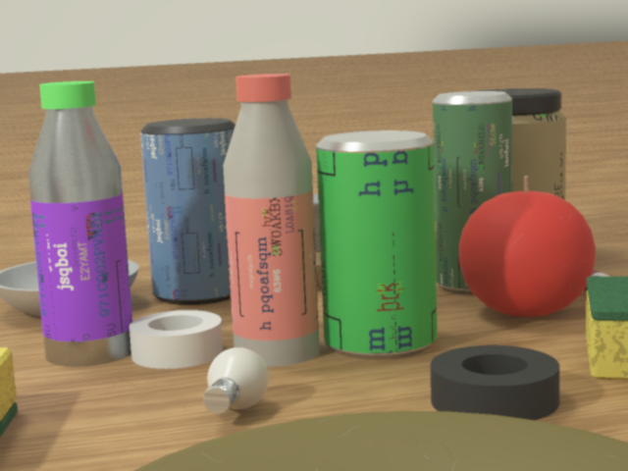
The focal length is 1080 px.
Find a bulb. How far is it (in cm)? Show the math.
Position in the image: (235, 381)
Opposite edges: (232, 409), (244, 348)
Size in the image = √((244 − 232)² + (409 − 348)²) = 62 px
Physical size ≈ 3.0 cm
Distance = focal length × physical size / size in the image = 1080 × 3.0 / 62 = 52.3 cm
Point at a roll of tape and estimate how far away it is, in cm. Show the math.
Position in the image: (179, 342)
Opposite edges: (130, 343), (221, 336)
Size in the image = √((221 − 130)² + (343 − 336)²) = 91 px
Physical size ≈ 5.2 cm
Distance = focal length × physical size / size in the image = 1080 × 5.2 / 91 = 61.7 cm
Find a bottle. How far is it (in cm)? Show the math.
Position in the image: (271, 227)
Opposite edges: (263, 75), (277, 365)
Size in the image = √((277 − 263)² + (365 − 75)²) = 290 px
Physical size ≈ 16.0 cm
Distance = focal length × physical size / size in the image = 1080 × 16.0 / 290 = 59.6 cm
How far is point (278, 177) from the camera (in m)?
0.579
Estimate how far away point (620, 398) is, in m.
0.528
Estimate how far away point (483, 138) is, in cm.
70.6
